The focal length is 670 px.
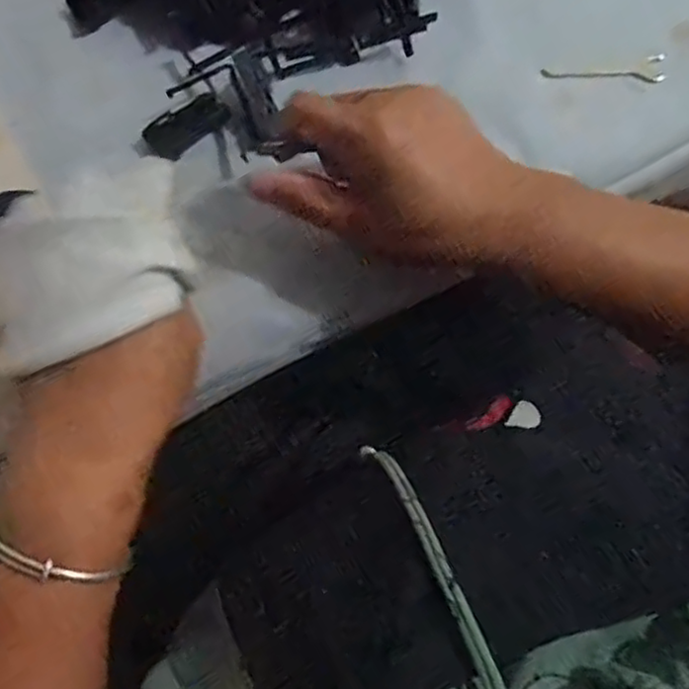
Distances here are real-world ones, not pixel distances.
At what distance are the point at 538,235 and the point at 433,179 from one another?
0.051m

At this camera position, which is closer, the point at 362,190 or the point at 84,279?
the point at 84,279

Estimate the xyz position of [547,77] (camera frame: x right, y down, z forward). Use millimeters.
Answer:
(113, -151, 380)

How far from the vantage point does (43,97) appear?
362 mm

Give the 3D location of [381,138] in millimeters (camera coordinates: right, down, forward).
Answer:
(15, -87, 279)

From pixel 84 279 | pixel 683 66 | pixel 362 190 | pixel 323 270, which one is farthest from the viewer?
pixel 683 66

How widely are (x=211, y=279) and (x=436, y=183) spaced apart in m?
0.128

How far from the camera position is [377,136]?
0.916 feet

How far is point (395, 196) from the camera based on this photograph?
0.946 feet

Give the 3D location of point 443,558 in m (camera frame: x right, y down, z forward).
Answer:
(0.029, 0.065, 0.208)

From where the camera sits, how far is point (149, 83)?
0.370 metres

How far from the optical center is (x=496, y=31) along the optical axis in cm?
39.0

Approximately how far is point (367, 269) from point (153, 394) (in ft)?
0.428

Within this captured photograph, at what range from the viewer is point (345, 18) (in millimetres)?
372

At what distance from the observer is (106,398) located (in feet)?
0.844

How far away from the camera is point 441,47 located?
0.377 meters

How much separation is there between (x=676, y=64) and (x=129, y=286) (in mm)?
335

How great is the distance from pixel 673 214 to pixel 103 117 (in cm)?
29.5

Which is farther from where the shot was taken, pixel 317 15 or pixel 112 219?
pixel 317 15

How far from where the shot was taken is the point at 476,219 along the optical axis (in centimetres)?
28.6

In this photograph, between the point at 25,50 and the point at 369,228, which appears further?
the point at 25,50

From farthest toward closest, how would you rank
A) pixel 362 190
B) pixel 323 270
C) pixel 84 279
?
pixel 323 270
pixel 362 190
pixel 84 279

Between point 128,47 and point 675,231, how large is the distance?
0.304 m
